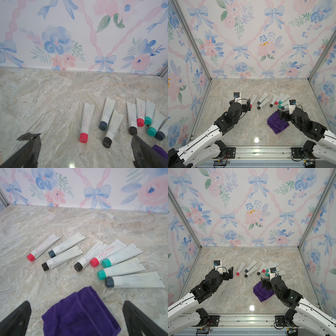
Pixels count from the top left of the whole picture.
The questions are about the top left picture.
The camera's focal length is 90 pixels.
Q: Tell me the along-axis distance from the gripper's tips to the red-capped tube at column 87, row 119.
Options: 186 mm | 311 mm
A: 186 mm
